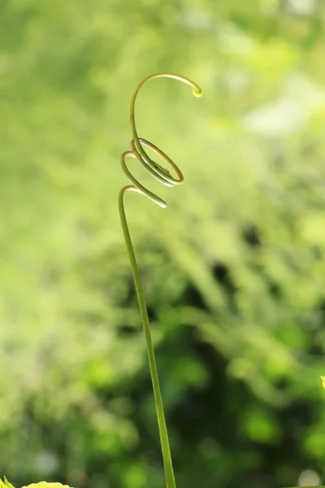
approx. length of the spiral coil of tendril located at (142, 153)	30 mm
